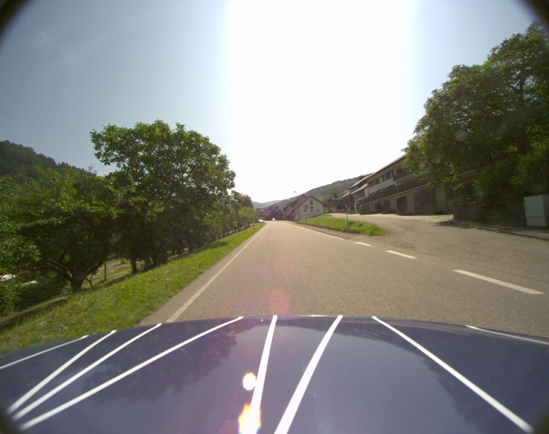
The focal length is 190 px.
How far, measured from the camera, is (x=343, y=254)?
8.35 metres

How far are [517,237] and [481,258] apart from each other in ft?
12.8

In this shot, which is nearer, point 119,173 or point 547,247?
point 547,247

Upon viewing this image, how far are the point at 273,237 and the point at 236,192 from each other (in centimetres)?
530

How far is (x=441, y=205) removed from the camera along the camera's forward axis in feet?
79.2

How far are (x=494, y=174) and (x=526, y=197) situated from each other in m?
2.00

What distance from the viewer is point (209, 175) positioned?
13.3 meters

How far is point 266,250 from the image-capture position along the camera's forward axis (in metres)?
10.1

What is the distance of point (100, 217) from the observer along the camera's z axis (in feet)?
18.8

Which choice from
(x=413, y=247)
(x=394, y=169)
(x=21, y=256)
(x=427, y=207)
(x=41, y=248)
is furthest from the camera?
(x=394, y=169)

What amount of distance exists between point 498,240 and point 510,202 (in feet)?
14.3

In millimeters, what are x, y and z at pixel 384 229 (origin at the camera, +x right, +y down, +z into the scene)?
(8345, 798, 14729)

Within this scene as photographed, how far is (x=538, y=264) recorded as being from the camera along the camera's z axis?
5.12 metres

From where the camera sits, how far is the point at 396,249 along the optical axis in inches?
351

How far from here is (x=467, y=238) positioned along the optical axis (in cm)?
906

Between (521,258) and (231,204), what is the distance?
13062mm

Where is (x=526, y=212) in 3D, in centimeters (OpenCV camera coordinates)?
(1204, -31, 926)

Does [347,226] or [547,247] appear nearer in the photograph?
[547,247]

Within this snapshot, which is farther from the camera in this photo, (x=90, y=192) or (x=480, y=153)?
(x=480, y=153)

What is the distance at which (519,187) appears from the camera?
947 cm

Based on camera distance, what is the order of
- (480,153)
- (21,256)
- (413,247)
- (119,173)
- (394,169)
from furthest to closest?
(394,169)
(480,153)
(119,173)
(413,247)
(21,256)

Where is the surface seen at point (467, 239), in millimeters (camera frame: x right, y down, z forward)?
(8789, 944, 8825)

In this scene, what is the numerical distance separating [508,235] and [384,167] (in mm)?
31868
